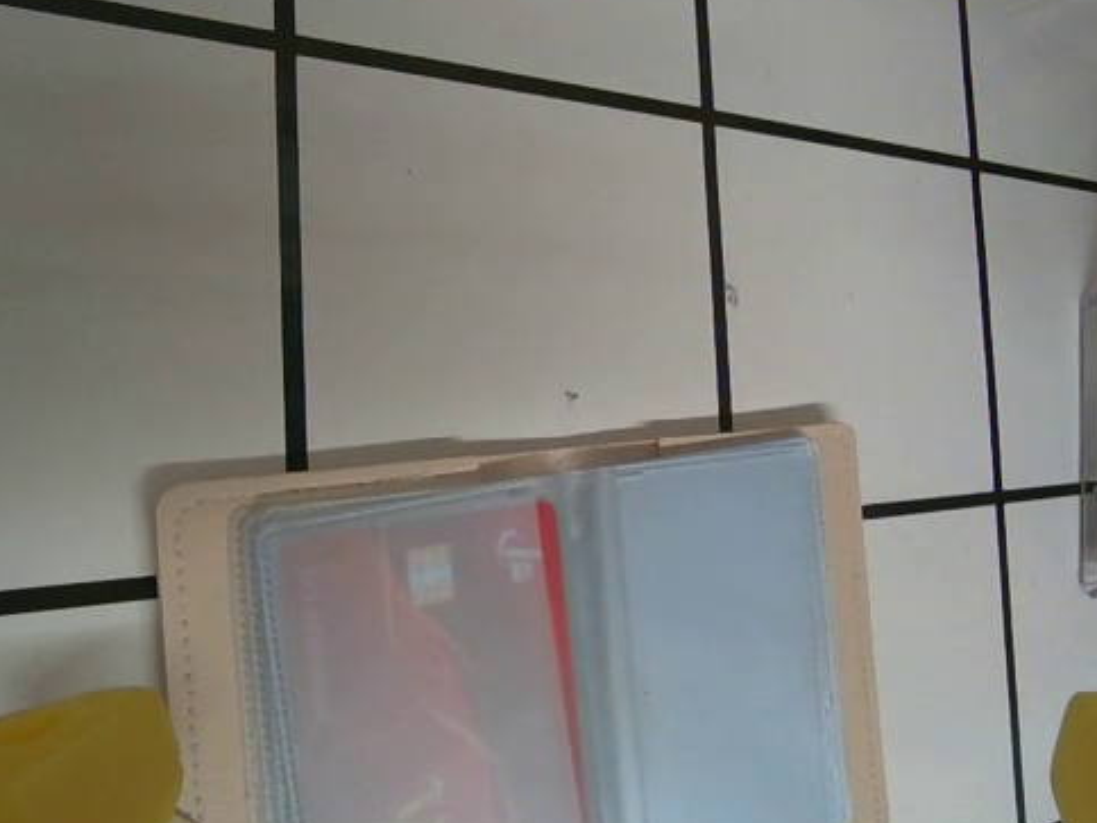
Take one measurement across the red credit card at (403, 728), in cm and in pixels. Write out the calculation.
Actual size: about 5.3 cm
Edges: (292, 739), (570, 713)
Size in the image = sqrt((570 - 292)^2 + (739 - 713)^2) = 279 px
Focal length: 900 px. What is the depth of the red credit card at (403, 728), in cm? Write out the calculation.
Depth = focal length * actual size / size in the image = 900 * 5.3 / 279 = 17.1 cm
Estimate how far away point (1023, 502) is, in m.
0.269
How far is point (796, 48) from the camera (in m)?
0.235
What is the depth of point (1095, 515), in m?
0.280
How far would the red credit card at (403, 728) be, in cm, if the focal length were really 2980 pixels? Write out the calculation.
Depth = focal length * actual size / size in the image = 2980 * 5.3 / 279 = 56.6 cm
